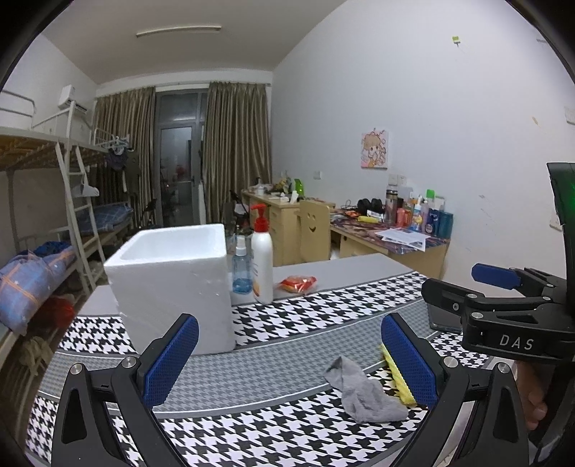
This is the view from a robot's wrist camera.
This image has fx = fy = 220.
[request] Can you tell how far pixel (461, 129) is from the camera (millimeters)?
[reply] 811 millimeters
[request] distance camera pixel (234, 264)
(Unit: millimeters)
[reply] 474 millimeters
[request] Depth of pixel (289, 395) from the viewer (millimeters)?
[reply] 240 millimeters
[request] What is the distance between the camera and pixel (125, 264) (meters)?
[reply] 0.220 meters
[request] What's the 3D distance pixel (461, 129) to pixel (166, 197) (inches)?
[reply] 160.2 inches
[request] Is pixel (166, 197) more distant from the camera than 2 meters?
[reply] yes
